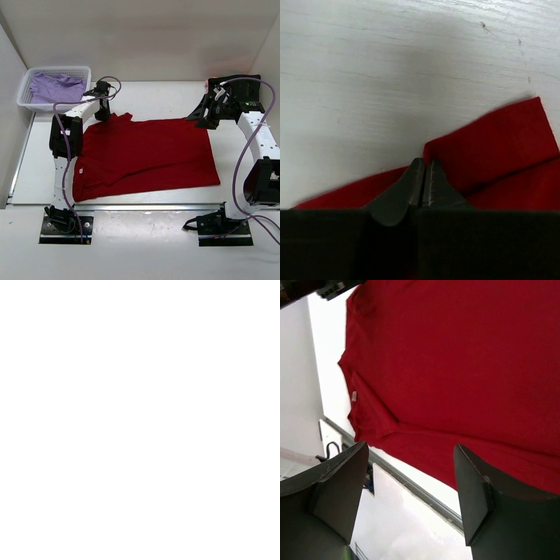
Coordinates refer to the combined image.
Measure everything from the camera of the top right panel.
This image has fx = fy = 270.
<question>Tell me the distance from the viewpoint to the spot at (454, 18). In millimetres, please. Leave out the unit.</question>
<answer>121</answer>
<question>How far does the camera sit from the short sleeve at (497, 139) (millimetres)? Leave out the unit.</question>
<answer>140</answer>
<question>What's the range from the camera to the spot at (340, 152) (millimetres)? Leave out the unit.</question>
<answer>152</answer>
